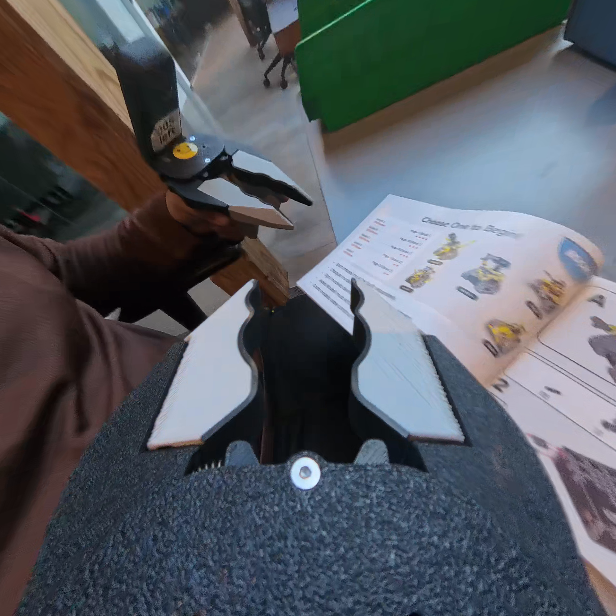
The green bin at column 416, row 60 is at a depth of 293 mm.
From the lens, the spot at column 64, row 260 is about 348 mm away.
The vector from the green bin at column 416, row 60 to the spot at column 614, row 587 has a length of 436 mm.
The z-distance from the camera to the spot at column 597, row 549 is 110 mm.
In camera coordinates, the spot at column 380, row 372 has a depth of 79 mm.
The spot at column 614, row 587 appears at a camera distance of 105 mm.
The camera sees the spot at column 51, row 91 at a depth of 490 mm.
